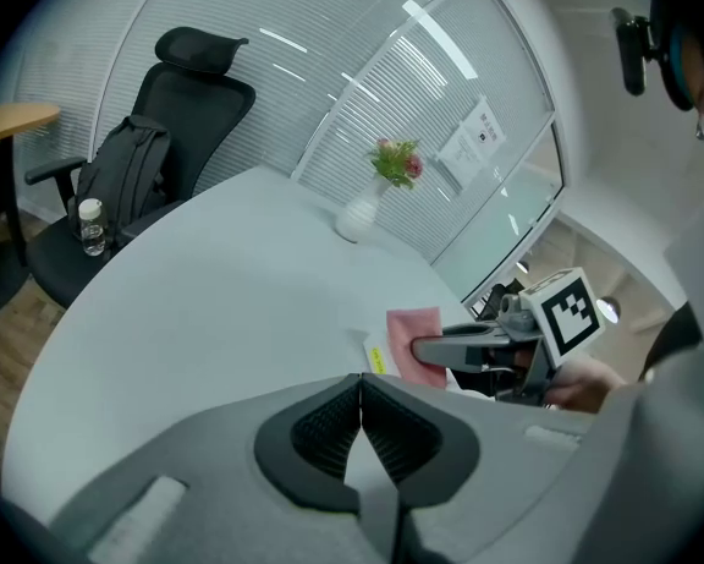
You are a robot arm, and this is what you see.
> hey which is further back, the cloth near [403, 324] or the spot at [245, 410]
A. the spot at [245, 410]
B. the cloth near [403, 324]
B
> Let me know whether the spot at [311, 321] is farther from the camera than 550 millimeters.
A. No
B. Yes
A
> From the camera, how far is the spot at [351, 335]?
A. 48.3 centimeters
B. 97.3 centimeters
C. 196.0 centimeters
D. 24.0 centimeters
D
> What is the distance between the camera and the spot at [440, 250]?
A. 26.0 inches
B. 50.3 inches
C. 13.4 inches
B
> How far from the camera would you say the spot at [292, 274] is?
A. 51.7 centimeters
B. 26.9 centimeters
B
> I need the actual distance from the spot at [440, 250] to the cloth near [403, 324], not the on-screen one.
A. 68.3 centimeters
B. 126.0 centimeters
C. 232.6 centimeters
B
